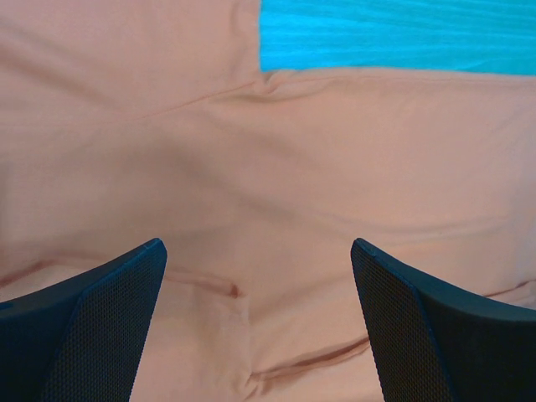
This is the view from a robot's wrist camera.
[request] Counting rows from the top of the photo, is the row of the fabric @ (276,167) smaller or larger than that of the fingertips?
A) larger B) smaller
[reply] B
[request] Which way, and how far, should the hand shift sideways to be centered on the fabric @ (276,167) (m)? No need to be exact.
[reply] Right 0.01m
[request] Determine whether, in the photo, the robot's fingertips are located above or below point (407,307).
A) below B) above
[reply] B
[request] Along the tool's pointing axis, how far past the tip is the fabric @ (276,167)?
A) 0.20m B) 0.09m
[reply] B
